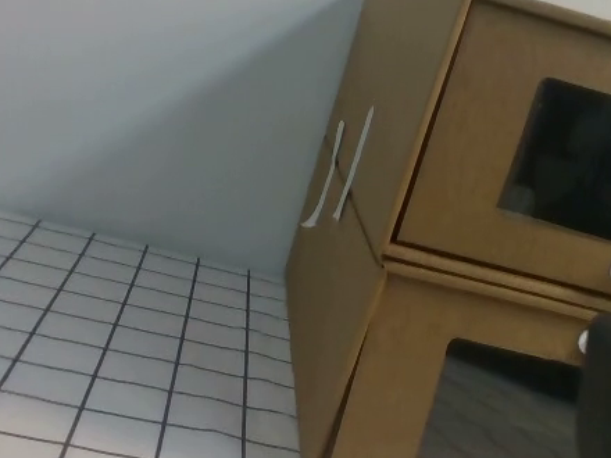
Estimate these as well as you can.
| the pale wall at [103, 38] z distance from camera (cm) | 62.8 |
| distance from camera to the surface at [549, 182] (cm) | 40.4 |
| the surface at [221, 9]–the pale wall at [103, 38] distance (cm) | 9.0 |
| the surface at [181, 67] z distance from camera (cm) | 63.9 |
